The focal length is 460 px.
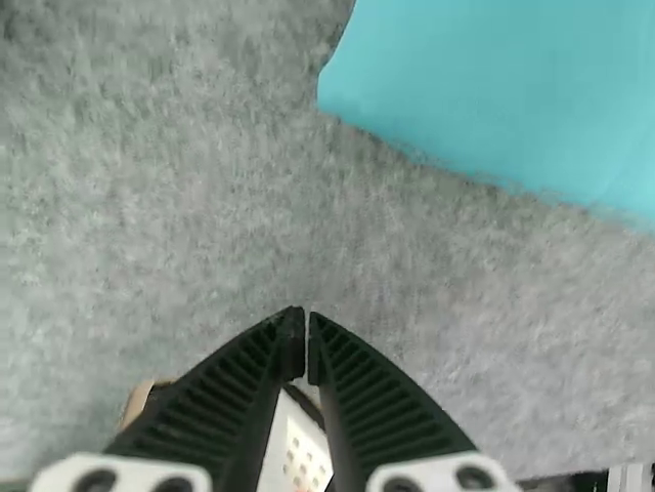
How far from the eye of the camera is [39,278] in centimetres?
22.0

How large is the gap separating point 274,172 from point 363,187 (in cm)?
4.1

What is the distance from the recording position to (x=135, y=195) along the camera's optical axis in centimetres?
20.8

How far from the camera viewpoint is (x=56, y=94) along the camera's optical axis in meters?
0.19

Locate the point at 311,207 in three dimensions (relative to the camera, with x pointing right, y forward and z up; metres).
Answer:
(-0.012, 0.212, 0.018)

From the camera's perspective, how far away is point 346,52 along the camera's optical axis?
0.15 metres

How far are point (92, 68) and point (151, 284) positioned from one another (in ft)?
0.32

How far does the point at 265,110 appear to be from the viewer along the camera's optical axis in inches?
7.78

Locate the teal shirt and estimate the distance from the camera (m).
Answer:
(492,92), 0.152 m

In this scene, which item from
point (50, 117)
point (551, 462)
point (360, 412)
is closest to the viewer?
point (360, 412)

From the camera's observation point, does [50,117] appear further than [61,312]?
No

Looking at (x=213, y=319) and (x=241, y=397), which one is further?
(x=213, y=319)

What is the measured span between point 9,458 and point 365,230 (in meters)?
0.23

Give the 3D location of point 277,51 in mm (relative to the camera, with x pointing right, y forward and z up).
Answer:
(-25, 190, 80)

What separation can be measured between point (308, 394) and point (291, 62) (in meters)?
0.16

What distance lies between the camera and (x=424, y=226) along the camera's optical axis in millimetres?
216

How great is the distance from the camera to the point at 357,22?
147 mm

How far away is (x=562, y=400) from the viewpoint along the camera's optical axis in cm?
25.1
